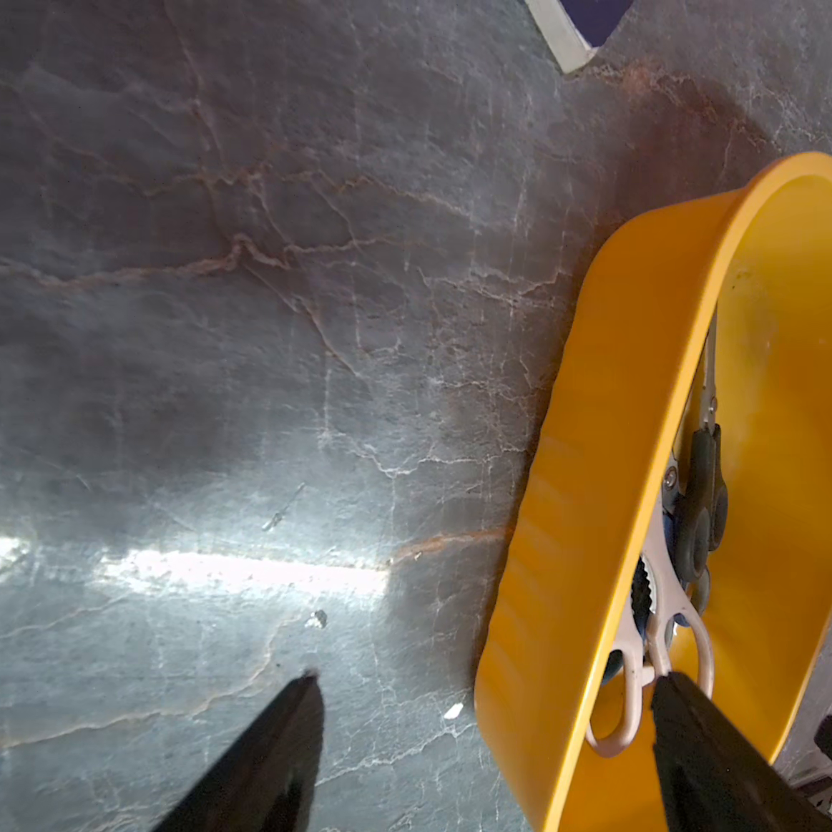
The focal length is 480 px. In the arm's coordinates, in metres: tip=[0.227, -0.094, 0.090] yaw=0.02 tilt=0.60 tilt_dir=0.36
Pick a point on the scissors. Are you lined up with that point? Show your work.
Scissors: at (672, 615)
Going straight down, the gripper lands at: (358, 529)
Error right in the image ≈ 0.148 m
Error up in the image ≈ -0.079 m
Image right, in the arm's axes = (cos(yaw), sin(yaw)) = (cos(0.02), sin(0.02)) = (1.000, 0.020)
Image up, in the arm's axes = (-sin(yaw), cos(yaw)) = (-0.020, 1.000)
Move = error right × image right + error up × image up = 0.148 × (1.000, 0.020) + (-0.079) × (-0.020, 1.000) = (0.150, -0.076) m
Goal = tip + move = (0.227, -0.094) + (0.150, -0.076) = (0.377, -0.170) m
Length of the move = √(0.150² + (-0.076)²) = 0.168 m
Lined up (within 0.02 m)? 0.168 ≥ 0.02, so no
